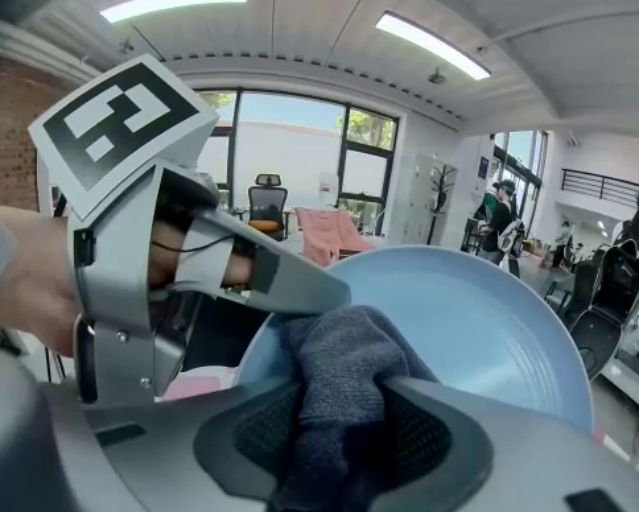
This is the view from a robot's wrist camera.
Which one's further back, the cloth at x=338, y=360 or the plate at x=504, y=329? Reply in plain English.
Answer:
the plate
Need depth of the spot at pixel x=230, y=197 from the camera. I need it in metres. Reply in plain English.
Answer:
Close to 3.05 m.
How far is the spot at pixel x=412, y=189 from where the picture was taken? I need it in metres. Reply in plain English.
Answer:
Close to 2.72 m.
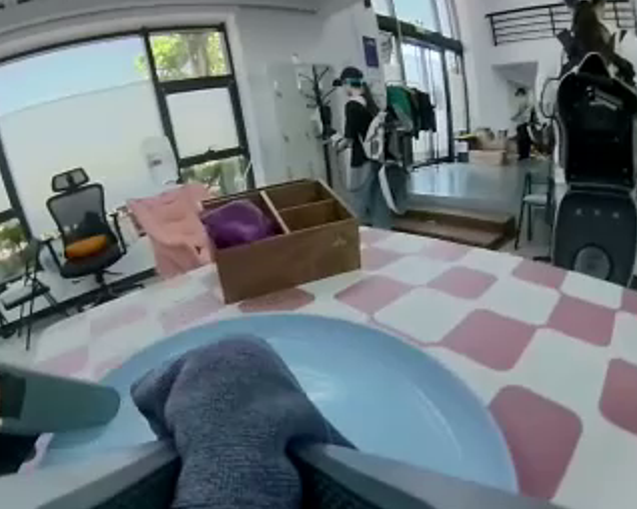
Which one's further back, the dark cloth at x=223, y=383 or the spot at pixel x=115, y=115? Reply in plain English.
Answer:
the spot at pixel x=115, y=115
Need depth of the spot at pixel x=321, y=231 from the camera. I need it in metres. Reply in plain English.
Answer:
Close to 0.39 m.
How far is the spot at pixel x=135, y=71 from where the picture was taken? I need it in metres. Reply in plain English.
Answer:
Close to 2.57 m.
